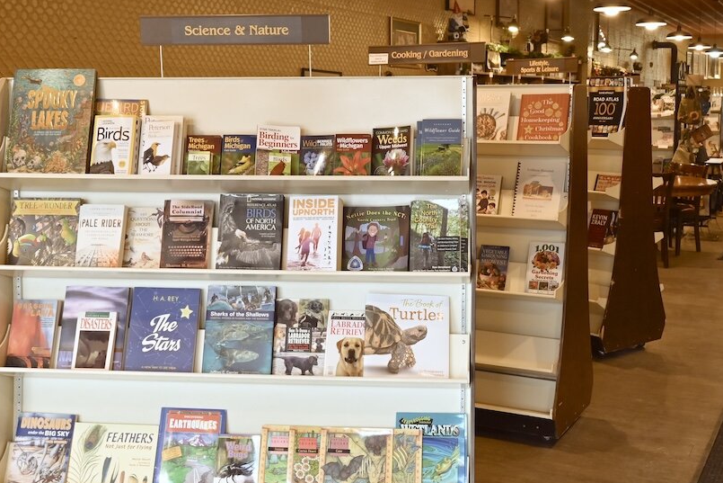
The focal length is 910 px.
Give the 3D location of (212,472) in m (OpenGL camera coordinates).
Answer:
(-0.54, -0.83, -3.39)

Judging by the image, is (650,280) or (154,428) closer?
(154,428)

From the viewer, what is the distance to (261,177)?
3.22 metres

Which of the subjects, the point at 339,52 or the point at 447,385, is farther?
the point at 339,52

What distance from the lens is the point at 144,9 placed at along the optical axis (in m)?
6.88

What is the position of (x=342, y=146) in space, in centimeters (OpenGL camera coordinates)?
(-7, 35, -335)

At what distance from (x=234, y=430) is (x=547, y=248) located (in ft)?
6.68

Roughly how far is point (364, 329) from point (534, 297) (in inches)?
64.1

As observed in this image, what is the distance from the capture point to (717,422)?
507 cm

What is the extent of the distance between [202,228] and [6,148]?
0.81 m

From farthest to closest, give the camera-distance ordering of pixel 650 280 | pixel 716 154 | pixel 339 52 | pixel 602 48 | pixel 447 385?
1. pixel 602 48
2. pixel 716 154
3. pixel 339 52
4. pixel 650 280
5. pixel 447 385

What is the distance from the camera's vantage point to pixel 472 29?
12.6m

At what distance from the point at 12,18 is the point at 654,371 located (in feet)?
15.5

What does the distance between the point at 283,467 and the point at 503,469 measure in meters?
1.47

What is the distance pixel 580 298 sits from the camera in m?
4.84

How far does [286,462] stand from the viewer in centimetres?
337

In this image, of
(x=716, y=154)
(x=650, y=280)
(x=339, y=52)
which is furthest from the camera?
(x=716, y=154)

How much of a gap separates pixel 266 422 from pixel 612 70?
1409 centimetres

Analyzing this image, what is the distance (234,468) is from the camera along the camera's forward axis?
11.1 ft

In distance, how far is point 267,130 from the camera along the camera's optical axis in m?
3.38

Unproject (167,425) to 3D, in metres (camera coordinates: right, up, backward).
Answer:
(-0.72, -0.68, -3.46)

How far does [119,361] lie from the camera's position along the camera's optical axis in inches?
135

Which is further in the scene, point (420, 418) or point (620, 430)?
point (620, 430)
